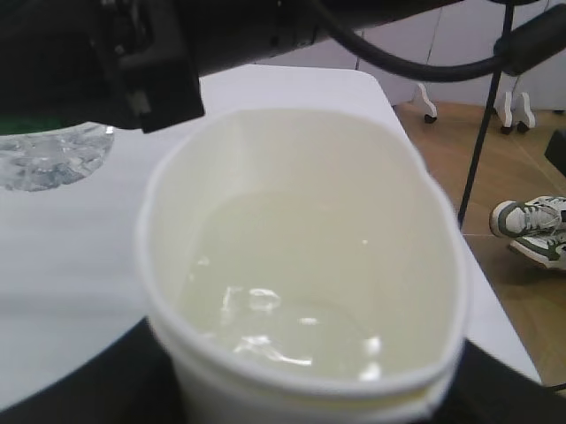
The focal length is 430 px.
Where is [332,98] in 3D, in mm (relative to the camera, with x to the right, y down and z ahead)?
(51, -102, 449)

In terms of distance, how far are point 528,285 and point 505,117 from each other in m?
1.059

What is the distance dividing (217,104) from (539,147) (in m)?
1.846

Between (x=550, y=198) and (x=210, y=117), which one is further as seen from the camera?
(x=550, y=198)

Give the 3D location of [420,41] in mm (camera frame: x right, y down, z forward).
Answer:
(561, -636, 1787)

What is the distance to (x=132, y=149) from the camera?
13.52 inches

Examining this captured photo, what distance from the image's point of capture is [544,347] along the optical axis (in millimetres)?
1050

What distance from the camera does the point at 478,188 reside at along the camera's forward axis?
5.157ft

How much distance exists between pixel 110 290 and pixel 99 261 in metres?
0.024

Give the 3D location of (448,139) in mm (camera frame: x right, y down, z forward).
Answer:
(700, -247, 1845)

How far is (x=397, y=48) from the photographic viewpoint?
178.2 cm

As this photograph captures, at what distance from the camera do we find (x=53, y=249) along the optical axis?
0.254m

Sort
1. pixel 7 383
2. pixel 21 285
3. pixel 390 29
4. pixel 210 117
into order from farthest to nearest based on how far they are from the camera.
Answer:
1. pixel 390 29
2. pixel 210 117
3. pixel 21 285
4. pixel 7 383

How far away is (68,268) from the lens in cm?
24.4

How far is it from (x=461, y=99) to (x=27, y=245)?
6.783 feet

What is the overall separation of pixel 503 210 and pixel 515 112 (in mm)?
1056

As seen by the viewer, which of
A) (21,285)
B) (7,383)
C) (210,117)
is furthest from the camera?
(210,117)

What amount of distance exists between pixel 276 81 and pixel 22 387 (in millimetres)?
366

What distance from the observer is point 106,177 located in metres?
0.312

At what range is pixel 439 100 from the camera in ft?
6.589

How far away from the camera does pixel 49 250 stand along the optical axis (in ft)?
0.831

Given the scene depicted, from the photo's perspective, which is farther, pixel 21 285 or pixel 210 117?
pixel 210 117

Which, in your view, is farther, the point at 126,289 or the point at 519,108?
the point at 519,108
